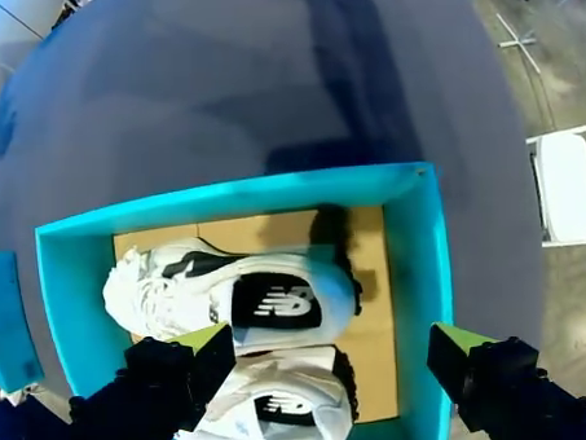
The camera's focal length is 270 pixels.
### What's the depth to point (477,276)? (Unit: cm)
approximately 27.6 cm

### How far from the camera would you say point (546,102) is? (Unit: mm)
approximately 950 mm

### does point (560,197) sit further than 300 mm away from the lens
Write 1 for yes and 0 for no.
1

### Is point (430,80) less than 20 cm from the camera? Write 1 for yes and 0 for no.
0

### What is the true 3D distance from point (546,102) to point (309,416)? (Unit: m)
approximately 1.828 m

